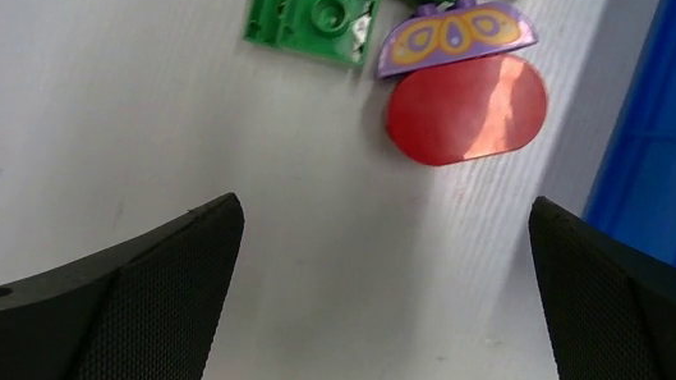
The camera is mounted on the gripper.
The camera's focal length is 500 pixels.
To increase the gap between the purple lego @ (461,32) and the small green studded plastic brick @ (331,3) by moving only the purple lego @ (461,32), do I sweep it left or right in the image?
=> right
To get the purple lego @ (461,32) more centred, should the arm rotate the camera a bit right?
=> yes
